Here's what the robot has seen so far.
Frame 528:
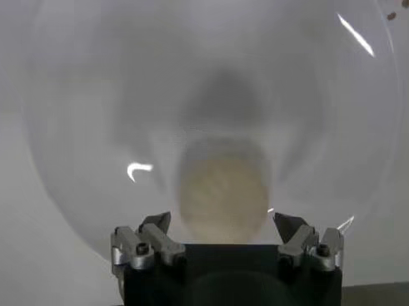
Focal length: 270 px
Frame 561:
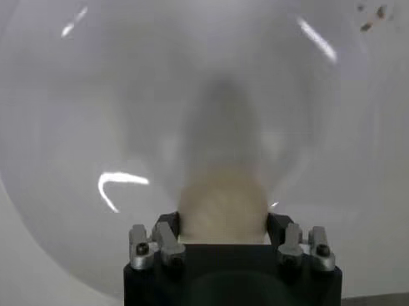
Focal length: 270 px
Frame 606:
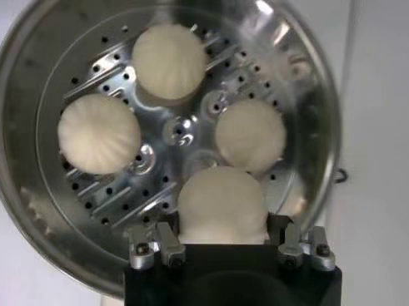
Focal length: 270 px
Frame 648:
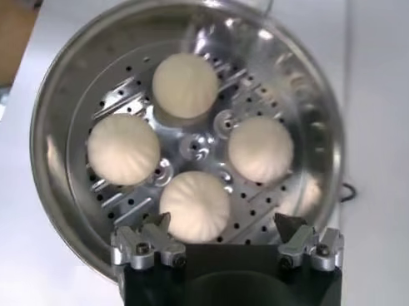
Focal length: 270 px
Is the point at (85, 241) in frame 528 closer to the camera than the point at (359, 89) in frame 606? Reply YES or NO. YES
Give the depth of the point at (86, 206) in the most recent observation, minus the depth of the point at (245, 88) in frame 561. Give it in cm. 4.9 centimeters
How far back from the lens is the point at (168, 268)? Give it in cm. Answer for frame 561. 14.3 centimeters
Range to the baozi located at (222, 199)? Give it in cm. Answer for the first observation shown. 26.4 centimeters
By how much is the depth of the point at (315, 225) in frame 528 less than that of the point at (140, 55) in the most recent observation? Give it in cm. 6.3 centimeters
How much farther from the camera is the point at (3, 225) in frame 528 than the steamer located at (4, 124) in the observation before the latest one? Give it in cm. 4.2 centimeters
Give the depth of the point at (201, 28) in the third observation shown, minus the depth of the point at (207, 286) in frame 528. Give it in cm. 18.1 centimeters
